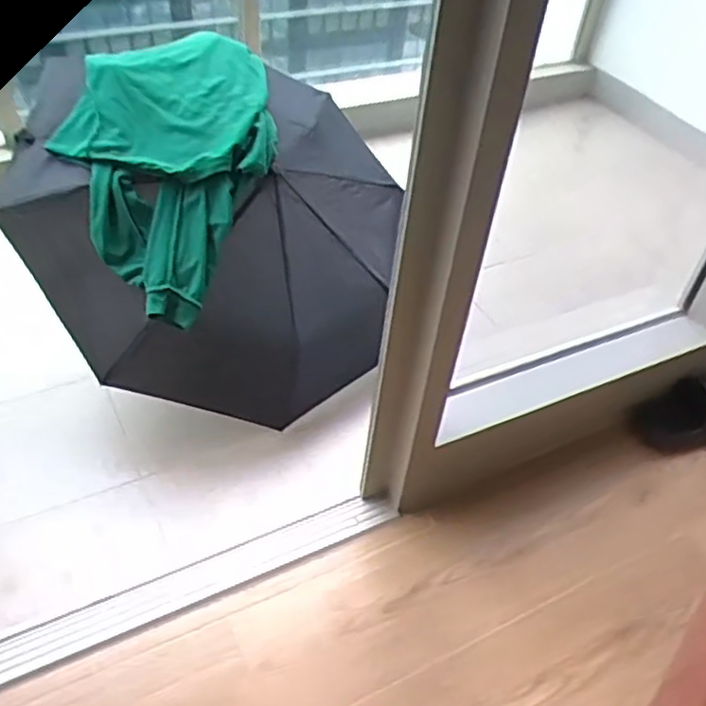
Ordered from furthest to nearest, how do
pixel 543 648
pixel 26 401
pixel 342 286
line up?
1. pixel 342 286
2. pixel 26 401
3. pixel 543 648

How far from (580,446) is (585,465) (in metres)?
0.039

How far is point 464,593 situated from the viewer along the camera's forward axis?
120.7cm

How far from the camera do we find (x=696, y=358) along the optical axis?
1466 millimetres

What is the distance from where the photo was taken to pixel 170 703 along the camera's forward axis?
1034mm

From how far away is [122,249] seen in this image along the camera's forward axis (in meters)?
1.189

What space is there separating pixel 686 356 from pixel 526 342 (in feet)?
1.039

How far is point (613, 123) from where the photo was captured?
8.582 feet

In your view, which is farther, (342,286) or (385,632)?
(342,286)

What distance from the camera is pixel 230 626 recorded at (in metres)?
1.127

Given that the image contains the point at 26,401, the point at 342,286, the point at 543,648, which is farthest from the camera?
the point at 342,286

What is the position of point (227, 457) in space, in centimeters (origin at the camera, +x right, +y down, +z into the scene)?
(-24.8, 20.7, 140.8)

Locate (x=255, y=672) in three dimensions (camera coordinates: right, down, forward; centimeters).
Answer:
(-14.9, 48.4, 108.0)

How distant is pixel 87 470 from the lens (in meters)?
1.311

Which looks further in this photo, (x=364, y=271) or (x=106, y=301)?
(x=364, y=271)

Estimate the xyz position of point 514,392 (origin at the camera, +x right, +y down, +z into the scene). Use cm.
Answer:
(30.2, 7.3, 133.2)

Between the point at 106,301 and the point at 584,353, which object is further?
the point at 584,353

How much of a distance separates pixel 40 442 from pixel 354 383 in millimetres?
608

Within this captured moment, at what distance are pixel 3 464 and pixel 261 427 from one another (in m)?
0.472

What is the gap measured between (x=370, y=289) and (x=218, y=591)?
668 mm

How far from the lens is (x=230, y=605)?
1.149m

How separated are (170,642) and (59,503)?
351 millimetres

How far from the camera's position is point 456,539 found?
1.278m
